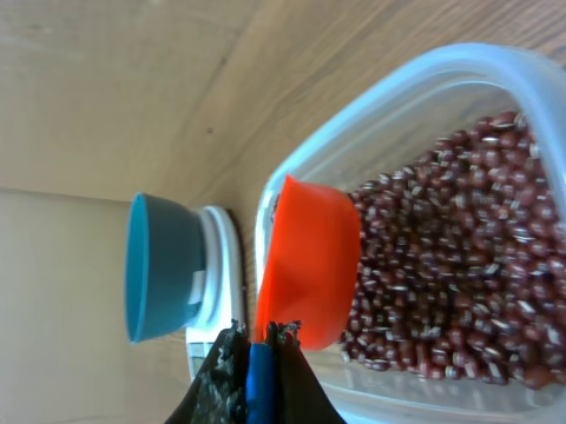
- Depth to the scoop seen at (307,259), please. Don't use digits.
- one hundred twenty-four millimetres
- Taking point (315,41) as the closer one, how much farther is point (13,389)? Don't use digits.
- six hundred forty millimetres
- Are the camera and point (309,139) separated by more than 360 millimetres? (yes/no)
- no
- Give me the range from the camera to point (46,190). Don't use digits.
- one thousand seventeen millimetres
- Which is nearer to us in this shot, the container seen at (554,84) or point (281,275)?
- the container seen at (554,84)
